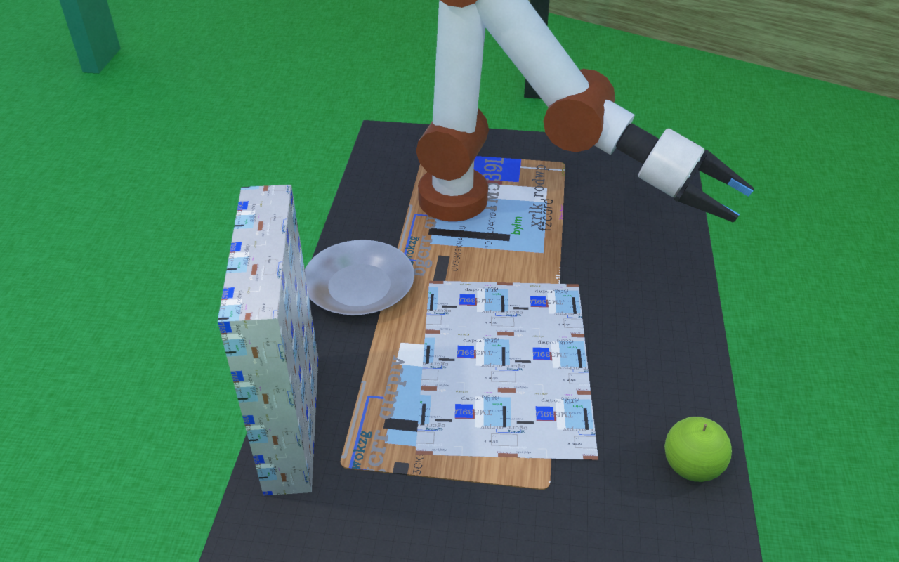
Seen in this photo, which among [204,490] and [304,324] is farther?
[204,490]

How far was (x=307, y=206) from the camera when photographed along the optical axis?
9.386 ft

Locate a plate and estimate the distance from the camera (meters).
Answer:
(359, 277), 1.194 meters

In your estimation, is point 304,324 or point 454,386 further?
point 454,386

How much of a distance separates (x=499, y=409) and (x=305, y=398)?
0.24 metres

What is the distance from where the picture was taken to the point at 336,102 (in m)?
3.36

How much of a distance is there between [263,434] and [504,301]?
421mm

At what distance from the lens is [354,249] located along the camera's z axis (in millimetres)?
1221

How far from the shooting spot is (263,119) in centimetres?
327.2

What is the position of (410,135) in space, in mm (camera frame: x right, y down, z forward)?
(-68, -253, 1473)

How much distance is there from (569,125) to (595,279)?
219 millimetres

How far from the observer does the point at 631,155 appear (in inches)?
46.42

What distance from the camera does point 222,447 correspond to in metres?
2.13

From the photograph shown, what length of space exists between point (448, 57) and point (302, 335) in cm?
44.1

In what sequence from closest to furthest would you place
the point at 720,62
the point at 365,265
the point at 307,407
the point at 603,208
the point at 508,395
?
1. the point at 307,407
2. the point at 508,395
3. the point at 365,265
4. the point at 603,208
5. the point at 720,62

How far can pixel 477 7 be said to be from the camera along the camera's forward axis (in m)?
1.08

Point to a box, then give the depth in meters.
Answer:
(272, 338), 0.772 meters

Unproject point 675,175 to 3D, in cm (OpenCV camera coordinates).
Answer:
(30.5, -14.3, 114.0)

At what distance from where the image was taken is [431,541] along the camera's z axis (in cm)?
89.5
